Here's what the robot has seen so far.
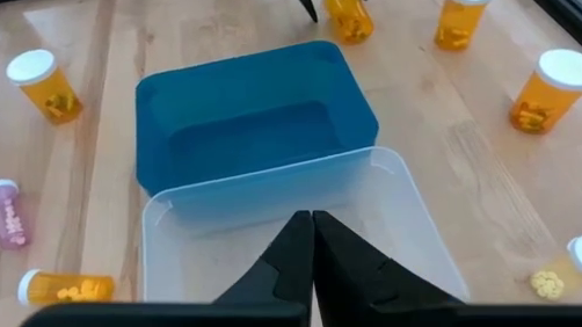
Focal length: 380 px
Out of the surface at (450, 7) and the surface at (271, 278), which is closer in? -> the surface at (271, 278)
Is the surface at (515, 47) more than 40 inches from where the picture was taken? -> no
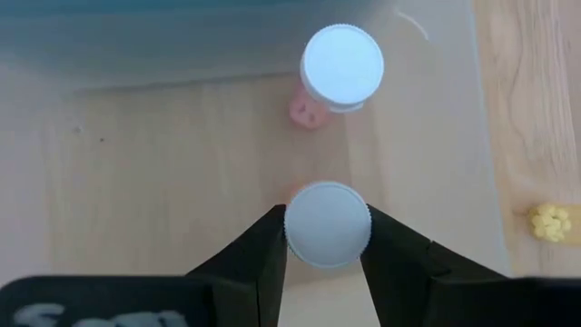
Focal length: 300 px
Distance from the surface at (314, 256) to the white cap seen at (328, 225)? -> 0.4 inches
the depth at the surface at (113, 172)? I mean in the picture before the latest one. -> 13.9 inches
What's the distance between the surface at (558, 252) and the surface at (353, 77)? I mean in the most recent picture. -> 6.9 inches
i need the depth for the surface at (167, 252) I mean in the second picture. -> 5.6 inches
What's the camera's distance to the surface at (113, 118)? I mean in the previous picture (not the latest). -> 15.5 inches
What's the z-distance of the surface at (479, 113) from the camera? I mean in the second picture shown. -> 6.6 inches
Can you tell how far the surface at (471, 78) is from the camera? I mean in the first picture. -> 15.9 inches
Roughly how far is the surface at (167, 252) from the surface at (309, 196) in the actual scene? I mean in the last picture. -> 3.7 inches
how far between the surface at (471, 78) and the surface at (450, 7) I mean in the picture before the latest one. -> 3.0 inches
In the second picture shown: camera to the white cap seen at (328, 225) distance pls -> 3.4 inches
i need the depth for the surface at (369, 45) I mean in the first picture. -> 17.4 inches
